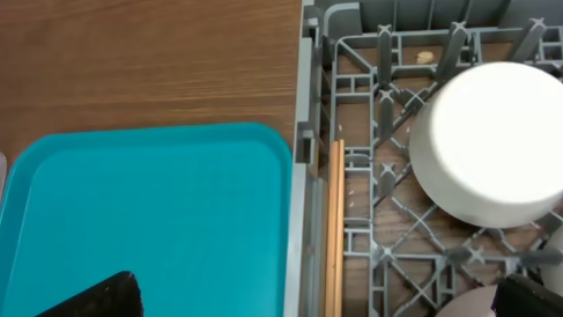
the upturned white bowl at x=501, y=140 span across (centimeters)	10.0
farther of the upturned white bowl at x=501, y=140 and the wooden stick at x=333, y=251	wooden stick
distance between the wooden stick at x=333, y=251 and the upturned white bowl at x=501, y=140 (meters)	0.145
